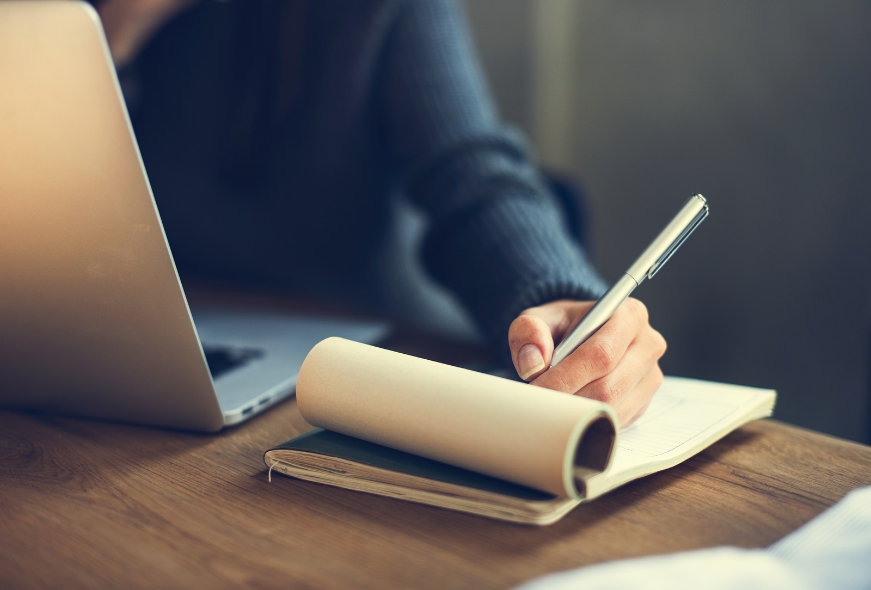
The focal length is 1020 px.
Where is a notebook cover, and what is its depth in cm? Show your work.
Position in the image: (406, 462)
Endpoints: (270, 449), (555, 496)
Size in pixels = sqrt((555 - 270)^2 + (496 - 449)^2) = 289 px
Actual size ≈ 13.8 cm
Distance from the camera = focal length * actual size / size in pixels = 1020 * 13.8 / 289 = 48.7 cm
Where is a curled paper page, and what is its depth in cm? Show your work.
Position in the image: (458, 416)
Endpoints: (299, 377), (609, 455)
Size in pixels = sqrt((609 - 299)^2 + (455 - 377)^2) = 320 px
Actual size ≈ 14.5 cm
Distance from the camera = focal length * actual size / size in pixels = 1020 * 14.5 / 320 = 46.2 cm
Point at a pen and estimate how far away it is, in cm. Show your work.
Position in the image: (635, 275)
Endpoints: (548, 367), (706, 200)
Size in pixels = sqrt((706 - 548)^2 + (367 - 200)^2) = 230 px
Actual size ≈ 12.0 cm
Distance from the camera = focal length * actual size / size in pixels = 1020 * 12.0 / 230 = 53.2 cm
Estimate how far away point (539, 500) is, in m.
0.450
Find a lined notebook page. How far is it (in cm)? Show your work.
Position in the image: (683, 418)
Endpoints: (615, 452), (770, 391)
Size in pixels = sqrt((770 - 615)^2 + (452 - 391)^2) = 167 px
Actual size ≈ 8.8 cm
Distance from the camera = focal length * actual size / size in pixels = 1020 * 8.8 / 167 = 53.7 cm
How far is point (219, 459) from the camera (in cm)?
52.7
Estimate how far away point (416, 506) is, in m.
0.474
